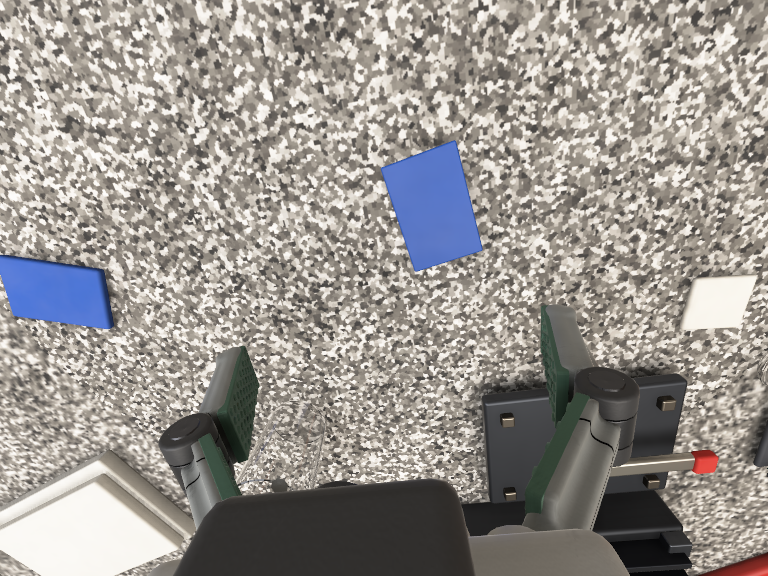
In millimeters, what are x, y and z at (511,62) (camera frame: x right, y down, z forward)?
(88, -156, 223)

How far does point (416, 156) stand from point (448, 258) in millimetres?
86

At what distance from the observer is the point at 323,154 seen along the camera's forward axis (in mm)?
248

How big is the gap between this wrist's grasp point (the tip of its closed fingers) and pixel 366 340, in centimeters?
15.5

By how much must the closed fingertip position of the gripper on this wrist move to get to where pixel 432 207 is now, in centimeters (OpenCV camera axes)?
(3.5, -9.3, 10.2)

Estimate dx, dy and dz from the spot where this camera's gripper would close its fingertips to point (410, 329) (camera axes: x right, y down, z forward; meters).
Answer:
(0.021, 0.010, 0.146)

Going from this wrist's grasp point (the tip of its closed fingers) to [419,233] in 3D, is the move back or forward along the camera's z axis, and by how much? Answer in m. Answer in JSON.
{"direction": "forward", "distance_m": 0.110}

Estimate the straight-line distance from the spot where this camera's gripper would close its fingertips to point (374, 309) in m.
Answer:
0.140

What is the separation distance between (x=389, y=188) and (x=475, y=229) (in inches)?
3.05

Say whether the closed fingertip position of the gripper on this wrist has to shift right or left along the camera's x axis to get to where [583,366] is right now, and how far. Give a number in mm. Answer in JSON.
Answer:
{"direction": "right", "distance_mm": 60}

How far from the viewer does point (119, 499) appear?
0.357 metres

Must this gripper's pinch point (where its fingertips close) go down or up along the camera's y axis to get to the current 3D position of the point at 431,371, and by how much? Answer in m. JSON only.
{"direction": "down", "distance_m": 0.054}

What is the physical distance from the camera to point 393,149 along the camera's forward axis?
0.245m

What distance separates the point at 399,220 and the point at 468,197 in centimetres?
5.7

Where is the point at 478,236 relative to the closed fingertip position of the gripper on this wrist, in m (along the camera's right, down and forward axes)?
(0.074, -0.071, 0.109)

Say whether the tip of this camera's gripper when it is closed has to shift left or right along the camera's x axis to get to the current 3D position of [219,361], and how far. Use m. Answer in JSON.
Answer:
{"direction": "left", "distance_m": 0.078}

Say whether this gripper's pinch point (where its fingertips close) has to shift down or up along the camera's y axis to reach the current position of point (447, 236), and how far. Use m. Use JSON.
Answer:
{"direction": "up", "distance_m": 0.071}

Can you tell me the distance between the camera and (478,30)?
217 millimetres

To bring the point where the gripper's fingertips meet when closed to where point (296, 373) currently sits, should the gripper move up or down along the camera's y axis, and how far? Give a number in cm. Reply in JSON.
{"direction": "down", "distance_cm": 5.7}

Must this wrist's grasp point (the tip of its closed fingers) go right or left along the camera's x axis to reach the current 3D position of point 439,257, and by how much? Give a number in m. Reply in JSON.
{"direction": "right", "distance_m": 0.044}
